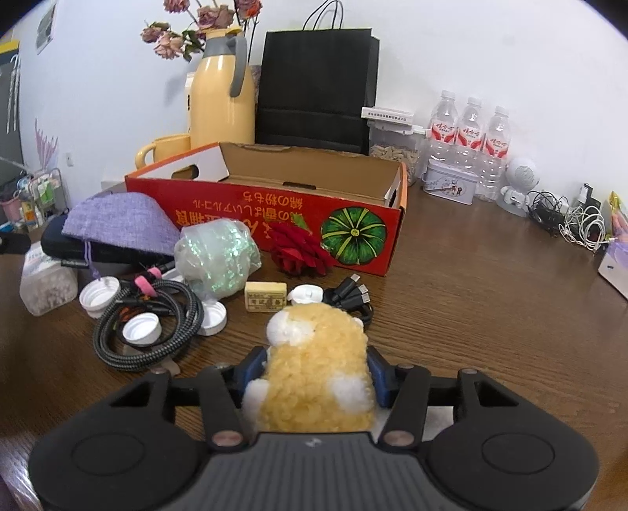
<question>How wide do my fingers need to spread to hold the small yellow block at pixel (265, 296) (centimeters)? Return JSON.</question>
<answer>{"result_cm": 3.2}</answer>
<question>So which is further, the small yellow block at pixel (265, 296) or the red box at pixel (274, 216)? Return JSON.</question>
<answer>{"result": "red box"}</answer>
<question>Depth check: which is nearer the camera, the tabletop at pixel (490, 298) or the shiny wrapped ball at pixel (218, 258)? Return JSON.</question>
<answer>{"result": "shiny wrapped ball"}</answer>
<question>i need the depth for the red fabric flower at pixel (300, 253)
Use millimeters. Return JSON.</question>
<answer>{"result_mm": 241}</answer>
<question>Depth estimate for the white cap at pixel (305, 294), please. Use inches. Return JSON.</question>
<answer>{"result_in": 9.0}</answer>
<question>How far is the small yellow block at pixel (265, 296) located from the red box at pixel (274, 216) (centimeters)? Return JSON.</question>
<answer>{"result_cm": 8.9}</answer>
